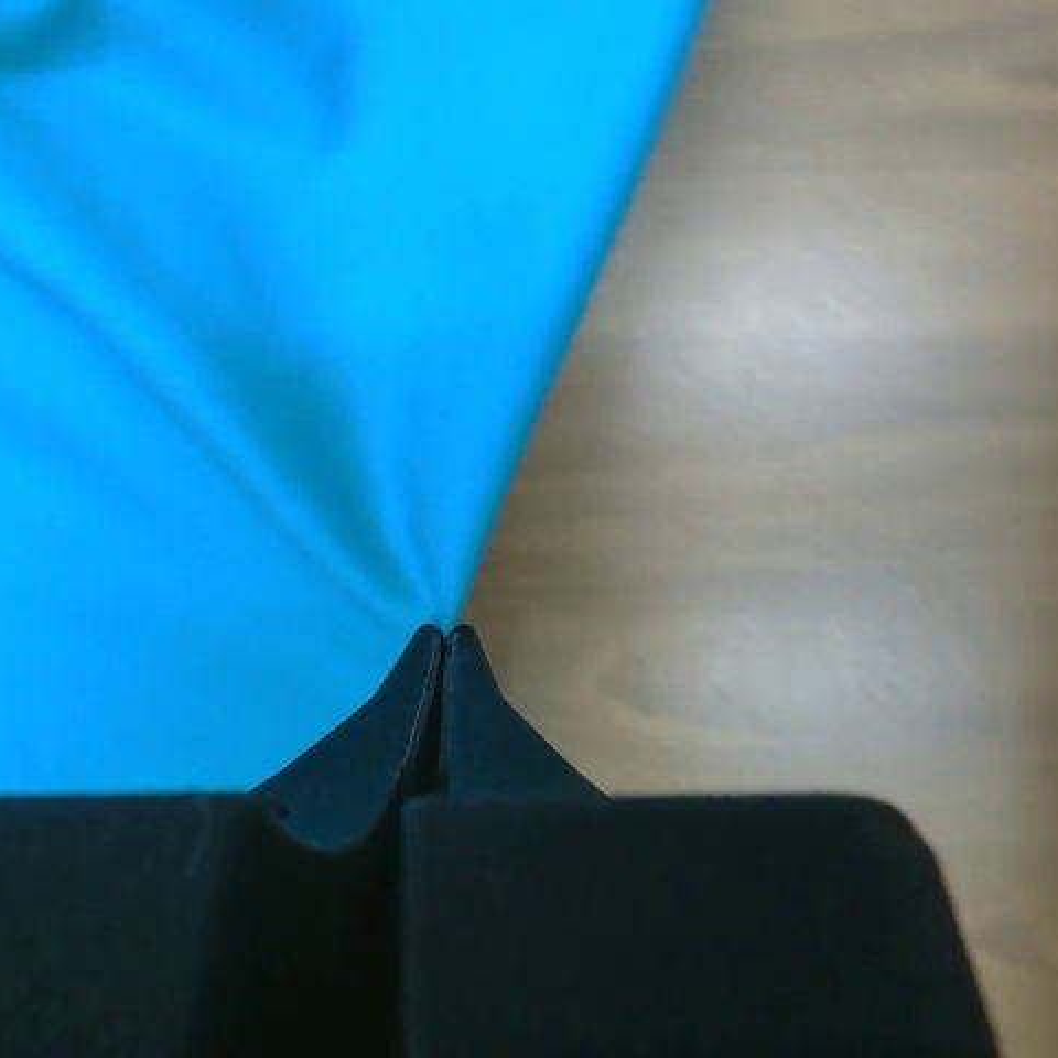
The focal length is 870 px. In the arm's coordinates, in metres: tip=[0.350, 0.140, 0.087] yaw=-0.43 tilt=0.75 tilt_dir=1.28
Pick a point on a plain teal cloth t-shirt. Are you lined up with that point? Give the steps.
Plain teal cloth t-shirt: at (177, 303)
Going straight down, the gripper lands at: (494, 574)
Gap right in the image: about -0.070 m
Gap up in the image: about 0.066 m
Image right, in the arm's axes = (cos(yaw), sin(yaw)) = (cos(-0.43), sin(-0.43)) = (0.909, -0.417)
Image up, in the arm's axes = (-sin(yaw), cos(yaw)) = (0.417, 0.909)
Move = gap right * image right + gap up * image up = -0.070 * (0.909, -0.417) + 0.066 * (0.417, 0.909) = (-0.036, 0.089) m
Goal = tip + move = (0.350, 0.140) + (-0.036, 0.089) = (0.314, 0.229) m
Length of the move = sqrt((-0.036)^2 + 0.089^2) = 0.096 m
Lined up (within 0.02 m)? 0.096 >= 0.02, so no
